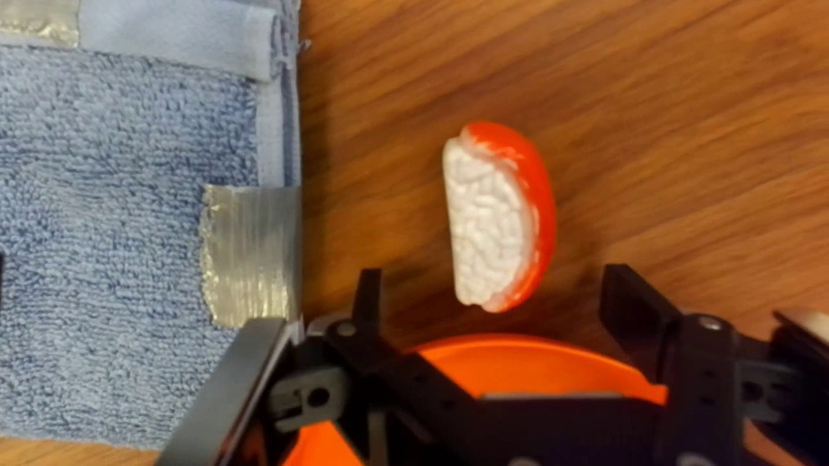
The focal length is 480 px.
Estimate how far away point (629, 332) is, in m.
0.146
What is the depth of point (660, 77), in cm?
15.0
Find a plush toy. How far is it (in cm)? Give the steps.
Position in the image: (485, 223)
Opposite edges: (492, 123), (510, 309)
Apparent size = √((510 - 492)² + (309 - 123)²) = 187 px
Real size ≈ 5.7 cm
Depth = focal length · real size / apparent size = 480 · 5.7 / 187 = 14.6 cm
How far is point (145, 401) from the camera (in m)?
0.167
